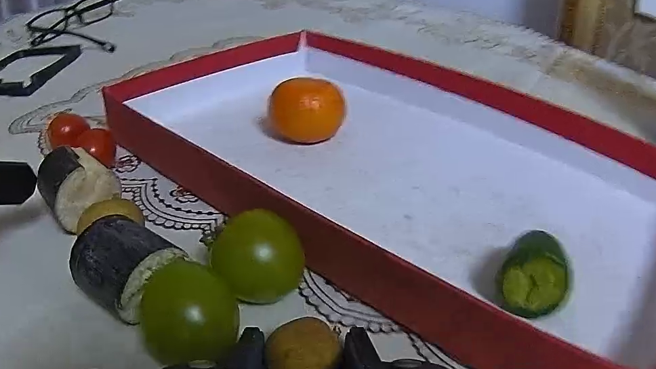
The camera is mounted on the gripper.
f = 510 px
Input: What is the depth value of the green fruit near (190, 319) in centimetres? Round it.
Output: It's about 15 centimetres away.
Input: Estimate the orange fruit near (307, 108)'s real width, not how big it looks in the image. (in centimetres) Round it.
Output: About 4 centimetres, judging by the image.
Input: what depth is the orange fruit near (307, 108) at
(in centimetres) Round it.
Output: Roughly 28 centimetres from the viewpoint.
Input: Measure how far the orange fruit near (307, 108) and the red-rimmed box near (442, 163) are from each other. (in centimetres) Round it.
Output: I get 8 centimetres.
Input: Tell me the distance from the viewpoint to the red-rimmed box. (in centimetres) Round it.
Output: That's 28 centimetres.
